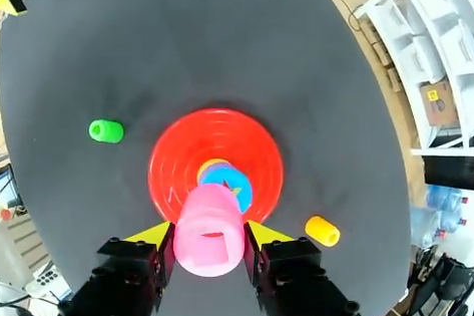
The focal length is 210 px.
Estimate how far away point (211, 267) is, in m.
0.088
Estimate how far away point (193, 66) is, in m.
0.274
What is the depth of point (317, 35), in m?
0.287
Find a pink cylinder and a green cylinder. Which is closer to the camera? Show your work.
Pink cylinder: at (209, 229), depth ≈ 8.6 cm
Green cylinder: at (102, 129), depth ≈ 21.4 cm
Comparison: 8.6 < 21.4
Closer to the camera: pink cylinder
